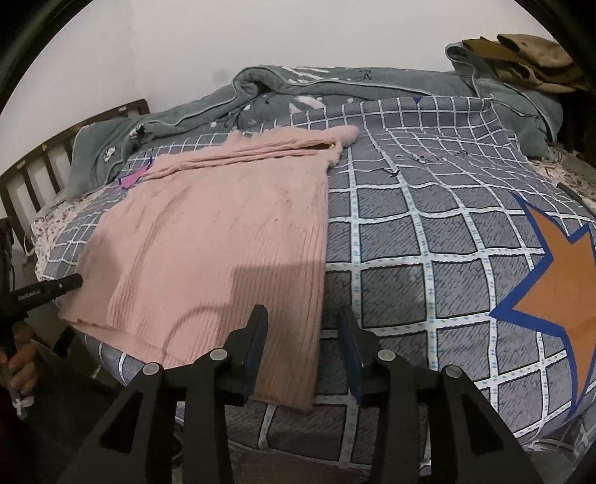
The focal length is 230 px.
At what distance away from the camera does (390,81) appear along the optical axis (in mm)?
415

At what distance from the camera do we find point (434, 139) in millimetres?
320

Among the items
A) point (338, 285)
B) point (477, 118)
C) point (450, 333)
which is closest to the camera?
point (450, 333)

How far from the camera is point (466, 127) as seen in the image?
360 mm

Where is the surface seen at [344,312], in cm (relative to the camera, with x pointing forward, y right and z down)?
(10.4, 1.9, 2.7)

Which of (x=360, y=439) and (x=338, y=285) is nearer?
(x=360, y=439)

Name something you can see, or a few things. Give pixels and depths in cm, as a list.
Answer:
- pink rib-knit sweater (223, 238): 16.4 cm

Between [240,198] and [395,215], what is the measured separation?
0.132 m

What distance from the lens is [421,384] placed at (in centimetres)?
6.1

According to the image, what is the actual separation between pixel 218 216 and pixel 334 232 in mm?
101

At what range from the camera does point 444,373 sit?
6.1cm

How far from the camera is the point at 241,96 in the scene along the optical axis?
19.96 inches

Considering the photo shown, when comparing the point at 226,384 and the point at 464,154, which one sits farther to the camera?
the point at 464,154

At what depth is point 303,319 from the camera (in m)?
0.112

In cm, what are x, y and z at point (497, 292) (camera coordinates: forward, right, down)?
(9.6, 11.2, 2.2)

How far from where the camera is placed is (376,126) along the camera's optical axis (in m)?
0.425

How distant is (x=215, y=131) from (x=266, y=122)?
0.147m

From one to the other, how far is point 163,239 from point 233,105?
1.741 ft
